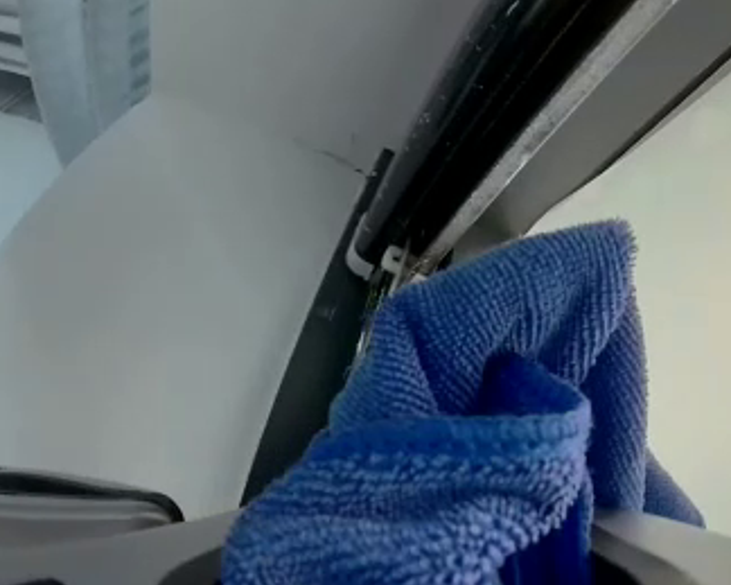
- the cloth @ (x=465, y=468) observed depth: 5cm.
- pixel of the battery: No battery in this image.
